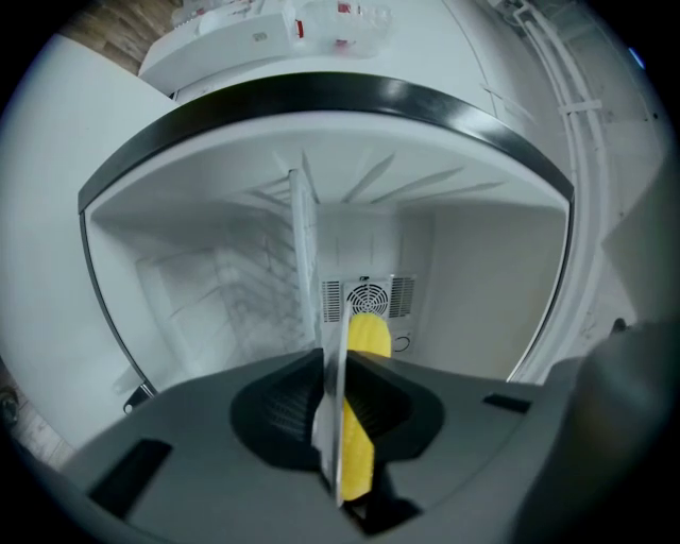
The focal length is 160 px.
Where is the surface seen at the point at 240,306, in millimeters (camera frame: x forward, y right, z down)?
(273, -188, 67)

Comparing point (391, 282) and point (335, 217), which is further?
point (391, 282)

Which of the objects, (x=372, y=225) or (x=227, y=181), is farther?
(x=372, y=225)

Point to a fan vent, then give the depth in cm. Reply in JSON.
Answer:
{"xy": [366, 295], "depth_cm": 28.7}

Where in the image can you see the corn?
[366,338]

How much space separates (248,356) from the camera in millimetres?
291

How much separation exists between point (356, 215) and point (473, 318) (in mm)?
240

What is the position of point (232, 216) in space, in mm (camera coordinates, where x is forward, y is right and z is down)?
(222, -173, -89)

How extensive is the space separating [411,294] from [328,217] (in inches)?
8.53

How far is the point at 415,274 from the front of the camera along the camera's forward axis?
29.0 centimetres

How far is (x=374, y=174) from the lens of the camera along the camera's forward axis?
3.55 inches

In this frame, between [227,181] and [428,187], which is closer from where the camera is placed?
[227,181]

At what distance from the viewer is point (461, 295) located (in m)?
0.215

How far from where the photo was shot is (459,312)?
0.219 metres

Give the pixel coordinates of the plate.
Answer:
(339, 425)

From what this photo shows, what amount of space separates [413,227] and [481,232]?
11.3cm

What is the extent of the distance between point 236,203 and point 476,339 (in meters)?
0.351

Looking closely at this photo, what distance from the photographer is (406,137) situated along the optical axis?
4.8 centimetres

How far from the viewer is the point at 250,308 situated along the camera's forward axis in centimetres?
28.3

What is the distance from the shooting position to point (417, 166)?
0.071 m
